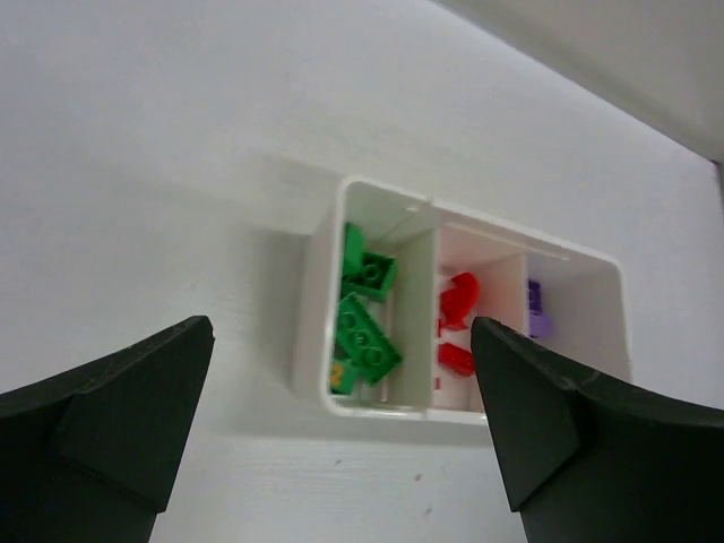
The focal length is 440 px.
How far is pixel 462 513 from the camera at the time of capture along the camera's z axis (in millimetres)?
355

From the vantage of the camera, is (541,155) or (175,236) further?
(541,155)

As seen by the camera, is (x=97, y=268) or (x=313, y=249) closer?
(x=97, y=268)

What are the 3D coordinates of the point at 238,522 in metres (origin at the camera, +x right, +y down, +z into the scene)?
(-0.080, 0.156, 0.280)

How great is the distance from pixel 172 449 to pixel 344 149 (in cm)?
31.0

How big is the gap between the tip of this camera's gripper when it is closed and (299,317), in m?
0.18

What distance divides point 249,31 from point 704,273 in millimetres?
670

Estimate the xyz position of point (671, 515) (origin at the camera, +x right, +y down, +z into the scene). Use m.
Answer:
(0.043, 0.033, 0.062)

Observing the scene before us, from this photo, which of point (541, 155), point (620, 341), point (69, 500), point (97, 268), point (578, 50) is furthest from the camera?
point (578, 50)

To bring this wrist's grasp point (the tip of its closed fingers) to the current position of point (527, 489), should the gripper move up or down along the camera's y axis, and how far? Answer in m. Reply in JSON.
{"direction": "down", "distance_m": 0.034}

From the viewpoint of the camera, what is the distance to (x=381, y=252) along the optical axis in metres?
0.37

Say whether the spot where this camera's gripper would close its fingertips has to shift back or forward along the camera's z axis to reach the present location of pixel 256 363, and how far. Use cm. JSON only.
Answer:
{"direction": "forward", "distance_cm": 15.8}

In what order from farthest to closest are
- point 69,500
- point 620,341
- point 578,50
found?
point 578,50
point 620,341
point 69,500

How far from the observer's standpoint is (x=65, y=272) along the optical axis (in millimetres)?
268

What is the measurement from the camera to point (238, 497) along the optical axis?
28.3 centimetres

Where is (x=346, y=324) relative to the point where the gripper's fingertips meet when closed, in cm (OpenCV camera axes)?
(-0.7, 1.7, 16.6)

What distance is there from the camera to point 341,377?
0.987 feet

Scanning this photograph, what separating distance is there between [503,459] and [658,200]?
642mm

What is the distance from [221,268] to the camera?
313 millimetres

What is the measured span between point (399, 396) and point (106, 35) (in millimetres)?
336

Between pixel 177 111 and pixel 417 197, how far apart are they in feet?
0.62

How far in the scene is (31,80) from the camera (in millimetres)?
285

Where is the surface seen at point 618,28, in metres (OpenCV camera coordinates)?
(0.305, -0.299, 0.526)

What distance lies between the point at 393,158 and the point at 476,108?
0.14m

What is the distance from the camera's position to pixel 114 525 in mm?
92

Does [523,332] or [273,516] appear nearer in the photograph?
[273,516]

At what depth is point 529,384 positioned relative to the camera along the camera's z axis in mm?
103
